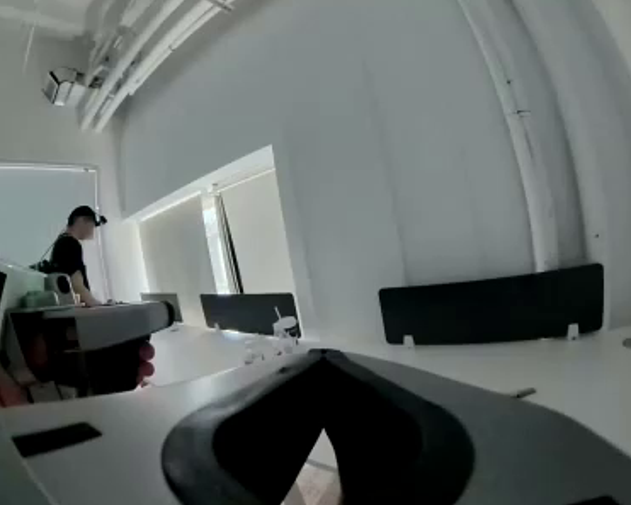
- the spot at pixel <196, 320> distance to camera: 2.16 metres
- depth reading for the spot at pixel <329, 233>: 1.20 metres
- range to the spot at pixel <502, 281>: 0.74 metres
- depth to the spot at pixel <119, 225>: 2.52 metres
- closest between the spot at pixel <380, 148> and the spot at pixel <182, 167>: the spot at pixel <380, 148>
